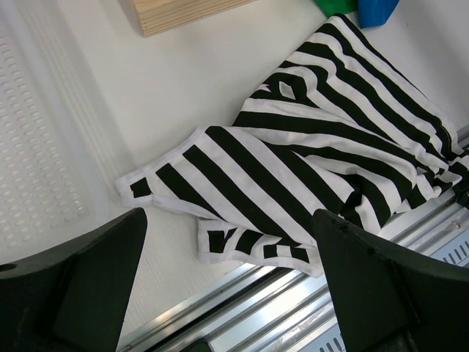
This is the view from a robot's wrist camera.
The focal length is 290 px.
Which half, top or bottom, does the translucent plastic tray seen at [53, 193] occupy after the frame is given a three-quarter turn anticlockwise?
top
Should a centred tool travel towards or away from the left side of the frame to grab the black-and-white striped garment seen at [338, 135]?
away from
